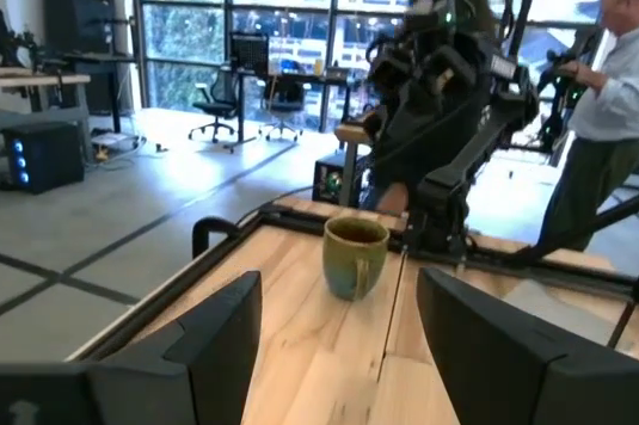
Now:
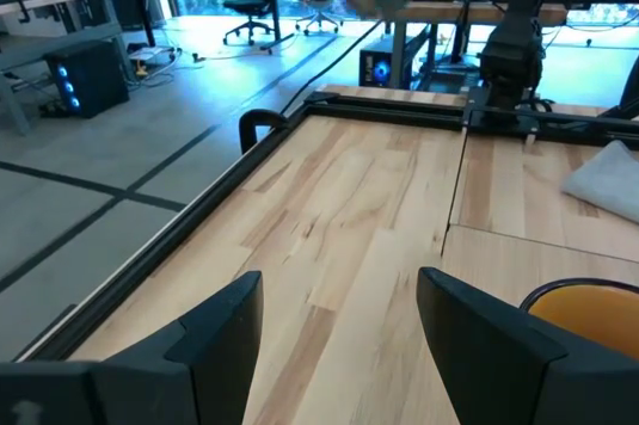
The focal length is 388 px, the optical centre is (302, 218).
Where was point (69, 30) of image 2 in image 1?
[35, 109]
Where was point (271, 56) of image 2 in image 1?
[232, 155]
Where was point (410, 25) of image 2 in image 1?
[361, 146]
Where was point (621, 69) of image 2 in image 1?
[539, 203]
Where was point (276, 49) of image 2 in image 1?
[238, 149]
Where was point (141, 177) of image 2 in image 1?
[80, 261]
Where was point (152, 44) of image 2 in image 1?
[117, 131]
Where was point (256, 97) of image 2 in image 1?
[213, 191]
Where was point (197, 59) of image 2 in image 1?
[160, 149]
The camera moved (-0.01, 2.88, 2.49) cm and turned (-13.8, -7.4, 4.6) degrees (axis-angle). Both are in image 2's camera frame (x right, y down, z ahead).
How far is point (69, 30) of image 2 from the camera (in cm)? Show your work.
In image 1: (35, 109)
Lens distortion: small
Corrected for the turn = (35, 109) rotated by (13.8, 7.4, -4.6) degrees = (72, 34)
Disparity in y = 34 - 30 = 4 px, too small to triangulate
Estimated depth ≈ 316.7 cm
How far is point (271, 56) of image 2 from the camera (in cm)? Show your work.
In image 1: (232, 155)
Lens distortion: small
Corrected for the turn = (232, 155) rotated by (13.8, 7.4, -4.6) degrees = (271, 59)
Disparity in y = 59 - 56 = 3 px, too small to triangulate
Estimated depth ≈ 402.9 cm
